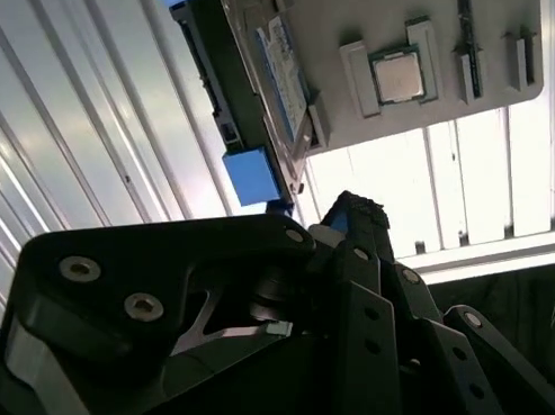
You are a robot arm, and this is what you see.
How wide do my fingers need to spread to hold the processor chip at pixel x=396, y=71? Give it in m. 0.032 metres.
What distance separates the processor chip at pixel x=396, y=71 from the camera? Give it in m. 0.316 metres.
